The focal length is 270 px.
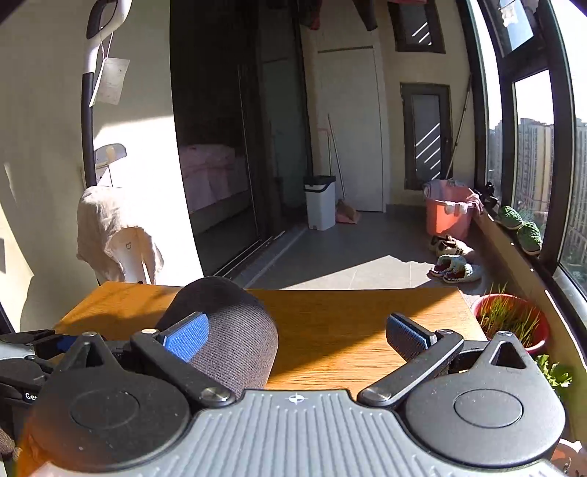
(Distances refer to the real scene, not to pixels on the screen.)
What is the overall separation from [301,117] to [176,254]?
189.2 cm

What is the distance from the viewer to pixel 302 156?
242.2 centimetres

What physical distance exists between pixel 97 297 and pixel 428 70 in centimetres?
261.4

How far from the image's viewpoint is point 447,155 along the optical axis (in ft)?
6.671

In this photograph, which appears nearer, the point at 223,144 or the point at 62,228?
the point at 62,228

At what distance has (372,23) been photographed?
135.3 cm

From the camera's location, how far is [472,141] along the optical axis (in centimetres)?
187.9

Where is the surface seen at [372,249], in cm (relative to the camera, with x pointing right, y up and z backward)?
(50.2, 0.0, -174.9)

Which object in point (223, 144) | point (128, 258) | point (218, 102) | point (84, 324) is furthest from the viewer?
point (223, 144)

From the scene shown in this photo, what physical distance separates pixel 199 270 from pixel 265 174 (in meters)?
0.879

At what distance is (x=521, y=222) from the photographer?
111.4 centimetres

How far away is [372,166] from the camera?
228.8 cm

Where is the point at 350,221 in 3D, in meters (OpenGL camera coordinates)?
(0.449, 0.232, -2.214)

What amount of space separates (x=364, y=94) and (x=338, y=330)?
2350 mm

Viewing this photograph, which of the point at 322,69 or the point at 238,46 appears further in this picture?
the point at 322,69

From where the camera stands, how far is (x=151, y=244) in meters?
0.499

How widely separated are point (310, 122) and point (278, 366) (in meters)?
2.445

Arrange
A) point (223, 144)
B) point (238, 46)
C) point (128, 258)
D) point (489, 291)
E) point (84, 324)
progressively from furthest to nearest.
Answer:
point (223, 144), point (238, 46), point (489, 291), point (128, 258), point (84, 324)

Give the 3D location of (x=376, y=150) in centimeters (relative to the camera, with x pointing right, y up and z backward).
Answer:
(71.0, 86.3, -223.0)

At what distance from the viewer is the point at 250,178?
1.720 meters

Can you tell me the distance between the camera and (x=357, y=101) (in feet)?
6.932

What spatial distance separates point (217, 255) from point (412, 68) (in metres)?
2.207

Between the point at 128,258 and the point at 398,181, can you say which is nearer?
the point at 128,258
